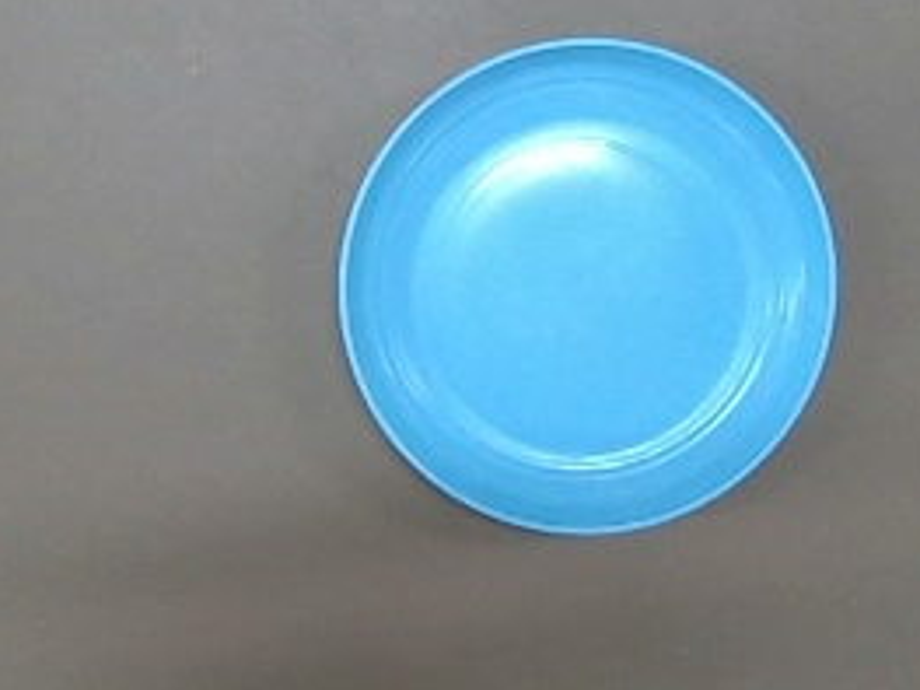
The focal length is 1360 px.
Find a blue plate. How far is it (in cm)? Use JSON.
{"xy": [589, 246], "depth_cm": 55.4}
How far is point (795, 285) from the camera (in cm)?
54.5
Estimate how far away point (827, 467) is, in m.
0.567
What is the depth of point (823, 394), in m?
0.565
